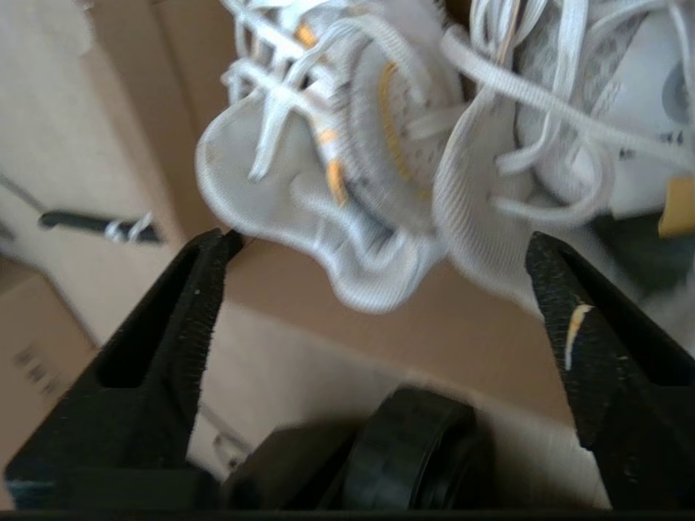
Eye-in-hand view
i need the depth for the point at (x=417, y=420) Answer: 34.8 centimetres.
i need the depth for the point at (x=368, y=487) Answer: 32.7 centimetres.
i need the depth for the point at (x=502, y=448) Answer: 39.2 centimetres.
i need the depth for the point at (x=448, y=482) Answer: 32.7 centimetres.
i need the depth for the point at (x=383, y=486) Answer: 32.1 centimetres.
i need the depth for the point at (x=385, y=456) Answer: 33.3 centimetres.
